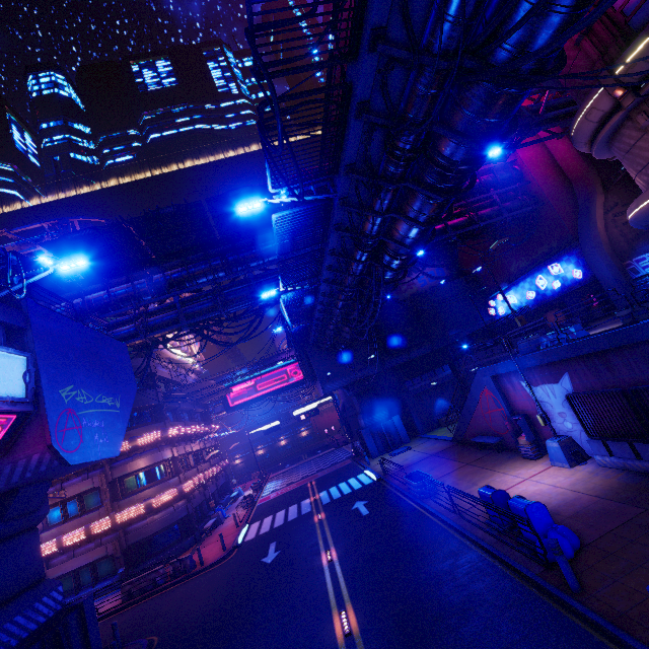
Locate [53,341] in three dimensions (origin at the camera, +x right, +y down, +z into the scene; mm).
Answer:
(-10384, 641, 12422)

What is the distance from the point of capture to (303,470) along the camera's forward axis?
41906 millimetres

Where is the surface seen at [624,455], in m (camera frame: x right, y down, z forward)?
(10.49, 4.60, 11.36)

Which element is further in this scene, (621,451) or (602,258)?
(602,258)

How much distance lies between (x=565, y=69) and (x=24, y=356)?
25.0 m

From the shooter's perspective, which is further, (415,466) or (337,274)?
(415,466)

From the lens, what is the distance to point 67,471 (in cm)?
1251

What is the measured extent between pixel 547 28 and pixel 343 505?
75.5ft

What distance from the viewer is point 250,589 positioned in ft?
47.9

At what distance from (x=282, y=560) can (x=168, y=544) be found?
13773 millimetres

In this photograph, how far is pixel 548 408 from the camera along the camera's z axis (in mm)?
14750

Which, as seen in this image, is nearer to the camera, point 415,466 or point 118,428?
point 118,428

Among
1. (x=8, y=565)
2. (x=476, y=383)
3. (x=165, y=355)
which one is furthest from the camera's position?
(x=165, y=355)

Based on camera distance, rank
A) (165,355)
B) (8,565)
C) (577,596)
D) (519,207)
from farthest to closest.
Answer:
(165,355)
(519,207)
(8,565)
(577,596)

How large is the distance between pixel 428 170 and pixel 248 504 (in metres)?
32.8

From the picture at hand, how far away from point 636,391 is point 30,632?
21296mm

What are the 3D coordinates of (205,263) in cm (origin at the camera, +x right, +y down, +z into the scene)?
(-816, -420, 2222)

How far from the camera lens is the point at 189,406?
122ft

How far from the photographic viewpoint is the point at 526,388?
51.3ft

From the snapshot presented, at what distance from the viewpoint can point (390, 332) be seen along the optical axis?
34.7 metres

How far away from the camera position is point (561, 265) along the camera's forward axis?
25.5 meters

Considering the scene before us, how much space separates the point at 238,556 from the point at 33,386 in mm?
15666

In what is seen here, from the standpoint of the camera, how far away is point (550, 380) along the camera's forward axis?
46.2 feet
